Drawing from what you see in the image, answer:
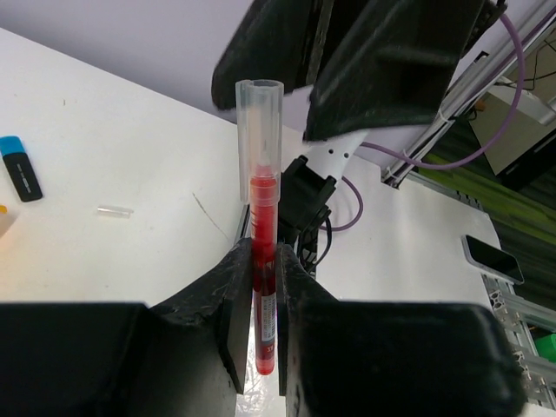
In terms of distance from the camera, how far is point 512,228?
8.342ft

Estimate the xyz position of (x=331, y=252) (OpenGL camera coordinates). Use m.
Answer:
(0.091, -0.069, -0.582)

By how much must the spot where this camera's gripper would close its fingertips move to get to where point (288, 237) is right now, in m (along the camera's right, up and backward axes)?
(0.021, -0.020, -0.338)

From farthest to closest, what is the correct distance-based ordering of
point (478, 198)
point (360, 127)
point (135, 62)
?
point (478, 198) > point (135, 62) > point (360, 127)

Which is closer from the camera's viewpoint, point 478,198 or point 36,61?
point 36,61

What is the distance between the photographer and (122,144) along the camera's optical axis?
0.549 metres

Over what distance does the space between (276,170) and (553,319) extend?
817 mm

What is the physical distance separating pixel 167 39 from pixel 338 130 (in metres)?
0.639

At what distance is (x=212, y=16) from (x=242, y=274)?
24.05 inches

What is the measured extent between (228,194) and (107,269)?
22.4cm

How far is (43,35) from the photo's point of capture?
64.3 centimetres

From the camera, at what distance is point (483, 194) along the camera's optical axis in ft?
8.855

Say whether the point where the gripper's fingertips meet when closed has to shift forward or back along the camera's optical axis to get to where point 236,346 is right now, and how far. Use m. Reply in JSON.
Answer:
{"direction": "back", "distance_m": 0.053}

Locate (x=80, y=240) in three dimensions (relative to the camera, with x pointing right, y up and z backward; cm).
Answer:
(-25.1, -3.6, -42.9)

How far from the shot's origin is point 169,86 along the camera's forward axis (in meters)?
0.693

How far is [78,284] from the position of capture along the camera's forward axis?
0.397m

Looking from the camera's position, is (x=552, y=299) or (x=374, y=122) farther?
(x=552, y=299)

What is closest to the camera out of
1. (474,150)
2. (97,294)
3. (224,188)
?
(97,294)

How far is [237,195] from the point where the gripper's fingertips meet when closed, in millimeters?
435

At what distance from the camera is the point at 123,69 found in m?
0.675

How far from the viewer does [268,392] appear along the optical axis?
40.1 centimetres

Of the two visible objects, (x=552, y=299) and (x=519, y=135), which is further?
(x=519, y=135)

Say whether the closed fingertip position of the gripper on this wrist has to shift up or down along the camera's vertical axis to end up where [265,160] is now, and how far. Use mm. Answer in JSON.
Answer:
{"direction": "up", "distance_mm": 33}

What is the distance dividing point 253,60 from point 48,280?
398 mm

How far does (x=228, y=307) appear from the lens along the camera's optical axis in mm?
81

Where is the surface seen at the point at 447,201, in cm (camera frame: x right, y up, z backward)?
(41.2, 2.3, -82.4)

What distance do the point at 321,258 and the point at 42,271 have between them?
1.225ft
